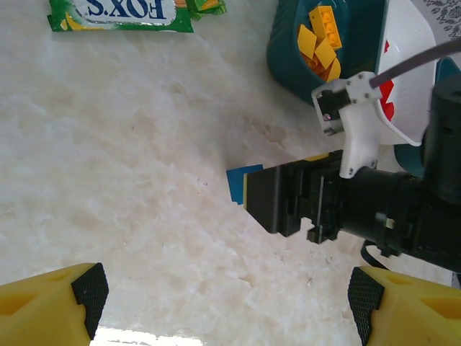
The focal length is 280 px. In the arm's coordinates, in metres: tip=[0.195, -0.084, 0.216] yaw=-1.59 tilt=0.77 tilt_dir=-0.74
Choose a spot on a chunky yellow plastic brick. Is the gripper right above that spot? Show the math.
Chunky yellow plastic brick: pixel (306, 37)
Where the gripper would land: (107, 228)
Gap right in the picture ≈ 0.233 m
Gap up in the picture ≈ 0.249 m
Picture right, in the arm's axes = (cos(yaw), sin(yaw)) = (cos(-1.59), sin(-1.59)) = (-0.019, -1.000)
Picture up, in the arm's axes = (-sin(yaw), cos(yaw)) = (1.000, -0.019)
Move = gap right · picture right + gap up · picture up = 0.233 · (-0.019, -1.000) + 0.249 · (1.000, -0.019) = (0.245, -0.238) m
Target = tip + move = (0.195, -0.084) + (0.245, -0.238) = (0.440, -0.322) m
Distance to move = √(0.245² + (-0.238)²) = 0.342 m
Lined up (within 0.02 m)? 0.342 ≥ 0.02, so no
